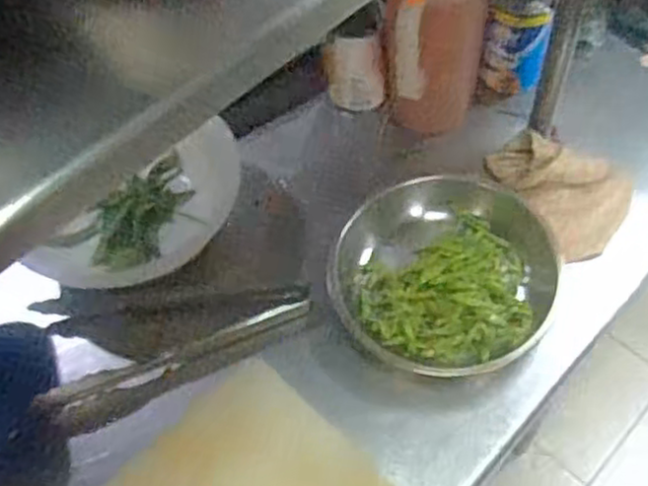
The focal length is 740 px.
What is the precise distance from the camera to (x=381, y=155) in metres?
0.824

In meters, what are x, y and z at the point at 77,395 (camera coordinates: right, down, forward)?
(-0.210, 0.131, 0.652)

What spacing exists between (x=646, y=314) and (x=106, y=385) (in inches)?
48.18

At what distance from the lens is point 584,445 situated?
1.335 m

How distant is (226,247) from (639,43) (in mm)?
532

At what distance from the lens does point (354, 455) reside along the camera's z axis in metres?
0.602

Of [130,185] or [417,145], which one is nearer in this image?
[130,185]

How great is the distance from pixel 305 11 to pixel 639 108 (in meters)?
0.638

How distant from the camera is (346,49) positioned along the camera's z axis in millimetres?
755

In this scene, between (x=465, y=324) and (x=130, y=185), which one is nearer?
(x=465, y=324)

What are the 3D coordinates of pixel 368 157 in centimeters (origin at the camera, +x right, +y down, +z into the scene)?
(5.0, -9.5, 81.7)

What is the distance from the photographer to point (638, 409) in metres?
1.341

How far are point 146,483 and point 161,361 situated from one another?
4.21 inches

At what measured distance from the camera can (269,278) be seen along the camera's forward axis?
2.367ft

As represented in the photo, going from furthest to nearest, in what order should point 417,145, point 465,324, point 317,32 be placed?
point 417,145 → point 465,324 → point 317,32

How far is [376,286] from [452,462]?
0.179m

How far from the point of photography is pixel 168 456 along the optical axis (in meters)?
0.630

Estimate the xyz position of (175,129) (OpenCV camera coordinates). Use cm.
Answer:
(-6.1, -4.7, 31.3)

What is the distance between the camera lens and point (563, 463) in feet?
4.369

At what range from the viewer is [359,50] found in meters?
0.757

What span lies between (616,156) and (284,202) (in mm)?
429

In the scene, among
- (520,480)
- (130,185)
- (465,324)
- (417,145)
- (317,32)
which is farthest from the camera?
(520,480)

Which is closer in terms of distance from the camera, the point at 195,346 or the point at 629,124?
the point at 195,346
